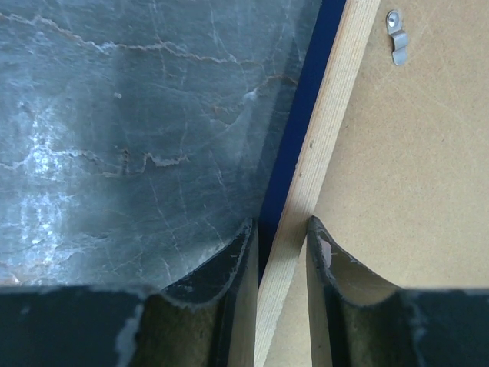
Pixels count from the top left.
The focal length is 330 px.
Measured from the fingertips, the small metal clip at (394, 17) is 0.102 m away.
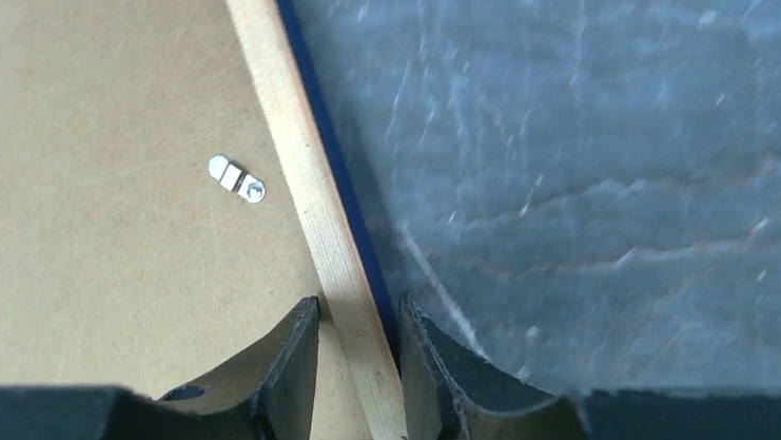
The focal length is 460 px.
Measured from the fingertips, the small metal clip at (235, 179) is 0.064 m away.
